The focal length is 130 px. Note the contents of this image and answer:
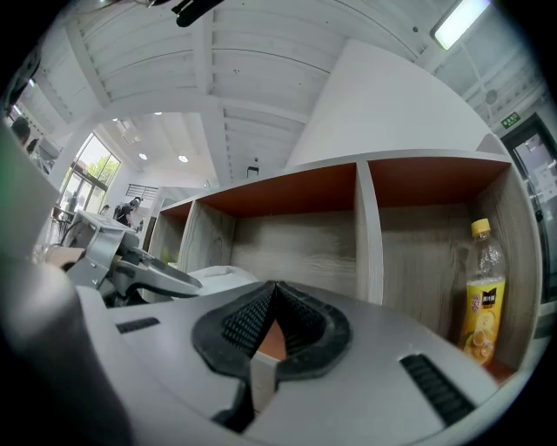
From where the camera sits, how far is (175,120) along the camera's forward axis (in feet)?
6.60

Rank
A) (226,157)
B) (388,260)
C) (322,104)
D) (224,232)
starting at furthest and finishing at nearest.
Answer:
(226,157) > (322,104) > (224,232) > (388,260)

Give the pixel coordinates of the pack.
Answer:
(218, 276)

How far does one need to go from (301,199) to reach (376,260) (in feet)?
0.50

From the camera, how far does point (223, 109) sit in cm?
138.5

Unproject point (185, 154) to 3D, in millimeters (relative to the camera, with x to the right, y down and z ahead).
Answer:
(-2623, -1844, 3069)

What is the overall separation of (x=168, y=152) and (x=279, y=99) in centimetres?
365.5

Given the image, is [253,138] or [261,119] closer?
[261,119]

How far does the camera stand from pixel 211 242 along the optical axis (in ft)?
0.94

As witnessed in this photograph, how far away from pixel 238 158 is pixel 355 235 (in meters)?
2.65

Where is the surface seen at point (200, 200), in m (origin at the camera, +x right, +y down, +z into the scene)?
(-0.168, -0.040, 0.261)

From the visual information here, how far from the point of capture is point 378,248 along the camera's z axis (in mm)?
89

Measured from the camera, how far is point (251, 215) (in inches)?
13.12

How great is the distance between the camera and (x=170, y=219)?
0.44 meters

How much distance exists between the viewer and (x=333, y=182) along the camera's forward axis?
0.526ft

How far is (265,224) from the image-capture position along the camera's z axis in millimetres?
320

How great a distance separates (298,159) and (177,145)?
338.1 cm

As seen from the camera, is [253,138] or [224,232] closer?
[224,232]
